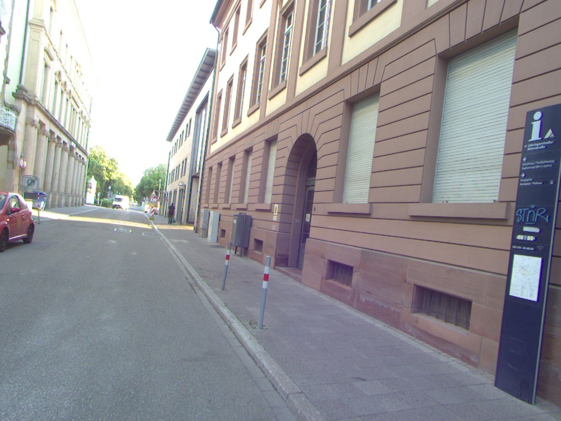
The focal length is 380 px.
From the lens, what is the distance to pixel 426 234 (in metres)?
5.69

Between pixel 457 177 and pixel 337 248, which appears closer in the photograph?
pixel 457 177

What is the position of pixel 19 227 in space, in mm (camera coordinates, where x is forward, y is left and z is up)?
(9973, 7004, -434)

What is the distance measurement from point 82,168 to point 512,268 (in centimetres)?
5561

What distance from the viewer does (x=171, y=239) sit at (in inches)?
748

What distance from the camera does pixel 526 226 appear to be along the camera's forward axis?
4.07 m

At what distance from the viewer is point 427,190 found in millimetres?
5936

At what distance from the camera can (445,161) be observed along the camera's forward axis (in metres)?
5.86

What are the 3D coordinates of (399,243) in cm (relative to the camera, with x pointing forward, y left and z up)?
(626, -190, -52)

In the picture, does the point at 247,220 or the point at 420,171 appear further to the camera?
the point at 247,220

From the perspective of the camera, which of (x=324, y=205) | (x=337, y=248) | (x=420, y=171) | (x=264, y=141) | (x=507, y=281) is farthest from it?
(x=264, y=141)

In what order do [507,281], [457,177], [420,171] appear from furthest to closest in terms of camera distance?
1. [420,171]
2. [457,177]
3. [507,281]

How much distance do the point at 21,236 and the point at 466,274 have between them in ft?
35.8

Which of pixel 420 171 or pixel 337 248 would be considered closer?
pixel 420 171

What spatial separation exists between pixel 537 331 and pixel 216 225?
16.1m

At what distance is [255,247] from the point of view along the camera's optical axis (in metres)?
13.3

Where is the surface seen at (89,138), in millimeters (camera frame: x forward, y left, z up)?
(55826, 28199, 10243)

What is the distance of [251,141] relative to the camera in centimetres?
1516

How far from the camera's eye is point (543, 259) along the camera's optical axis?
385 cm

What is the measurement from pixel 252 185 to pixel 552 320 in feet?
37.0

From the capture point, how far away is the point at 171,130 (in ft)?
168

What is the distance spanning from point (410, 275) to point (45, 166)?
3500 centimetres

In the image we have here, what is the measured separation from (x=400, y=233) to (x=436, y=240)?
2.62ft
